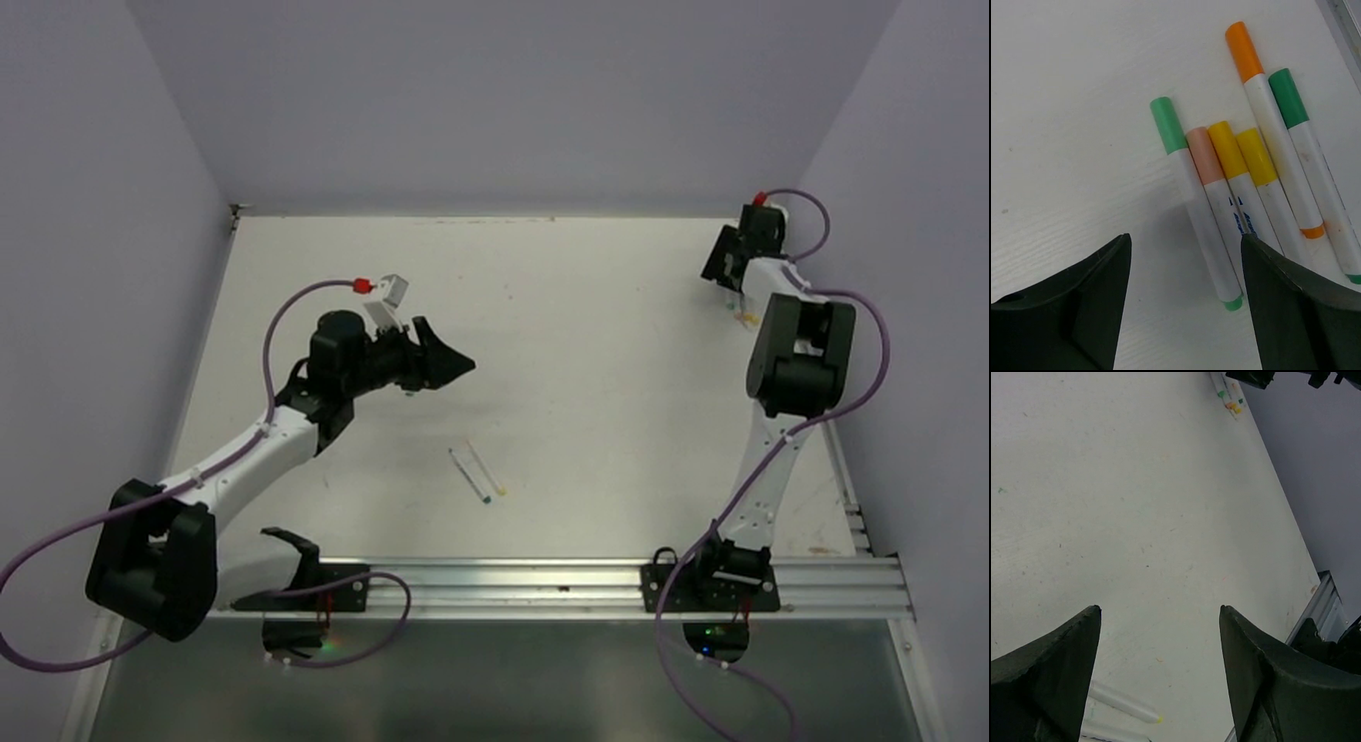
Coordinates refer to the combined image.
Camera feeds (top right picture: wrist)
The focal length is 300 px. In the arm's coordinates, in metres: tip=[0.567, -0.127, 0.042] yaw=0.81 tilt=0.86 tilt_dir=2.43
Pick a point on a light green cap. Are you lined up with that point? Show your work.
Light green cap: pixel (1162, 114)
Where the gripper would land if lowered straight down: (1188, 220)
Gap right in the picture ≈ -0.013 m
Gap up in the picture ≈ 0.058 m
Picture right, in the arm's axes = (cos(yaw), sin(yaw)) = (cos(0.81), sin(0.81)) = (0.689, 0.724)
Picture up, in the arm's axes = (-sin(yaw), cos(yaw)) = (-0.724, 0.689)
Move = gap right * picture right + gap up * picture up = -0.013 * (0.689, 0.724) + 0.058 * (-0.724, 0.689) = (-0.051, 0.031) m
New position = tip + move = (0.567, -0.127) + (-0.051, 0.031) = (0.516, -0.096) m
Length of the move = sqrt((-0.051)^2 + 0.031^2) = 0.060 m
Lined up (within 0.02 m)? 0.060 >= 0.02, so no
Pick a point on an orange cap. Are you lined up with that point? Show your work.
Orange cap: pixel (1244, 51)
Where the gripper would land if lowered straight down: (1188, 220)
Gap right in the picture ≈ 0.031 m
Gap up in the picture ≈ 0.090 m
Picture right, in the arm's axes = (cos(yaw), sin(yaw)) = (cos(0.81), sin(0.81)) = (0.689, 0.724)
Picture up, in the arm's axes = (-sin(yaw), cos(yaw)) = (-0.724, 0.689)
Move = gap right * picture right + gap up * picture up = 0.031 * (0.689, 0.724) + 0.090 * (-0.724, 0.689) = (-0.044, 0.084) m
New position = tip + move = (0.567, -0.127) + (-0.044, 0.084) = (0.523, -0.043) m
Length of the move = sqrt((-0.044)^2 + 0.084^2) = 0.095 m
Lined up (within 0.02 m)? 0.095 >= 0.02, so no
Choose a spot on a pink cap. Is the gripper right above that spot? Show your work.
Pink cap: pixel (1202, 153)
Where the gripper would land if lowered straight down: (1188, 220)
Gap right in the picture ≈ 0.008 m
Gap up in the picture ≈ 0.037 m
Picture right, in the arm's axes = (cos(yaw), sin(yaw)) = (cos(0.81), sin(0.81)) = (0.689, 0.724)
Picture up, in the arm's axes = (-sin(yaw), cos(yaw)) = (-0.724, 0.689)
Move = gap right * picture right + gap up * picture up = 0.008 * (0.689, 0.724) + 0.037 * (-0.724, 0.689) = (-0.021, 0.031) m
New position = tip + move = (0.567, -0.127) + (-0.021, 0.031) = (0.546, -0.096) m
Length of the move = sqrt((-0.021)^2 + 0.031^2) = 0.037 m
Lined up (within 0.02 m)? 0.037 >= 0.02, so no
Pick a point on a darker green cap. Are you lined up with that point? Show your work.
Darker green cap: pixel (1289, 96)
Where the gripper would land if lowered straight down: (1188, 220)
Gap right in the picture ≈ 0.053 m
Gap up in the picture ≈ 0.066 m
Picture right, in the arm's axes = (cos(yaw), sin(yaw)) = (cos(0.81), sin(0.81)) = (0.689, 0.724)
Picture up, in the arm's axes = (-sin(yaw), cos(yaw)) = (-0.724, 0.689)
Move = gap right * picture right + gap up * picture up = 0.053 * (0.689, 0.724) + 0.066 * (-0.724, 0.689) = (-0.011, 0.084) m
New position = tip + move = (0.567, -0.127) + (-0.011, 0.084) = (0.556, -0.043) m
Length of the move = sqrt((-0.011)^2 + 0.084^2) = 0.085 m
Lined up (within 0.02 m)? 0.085 >= 0.02, so no
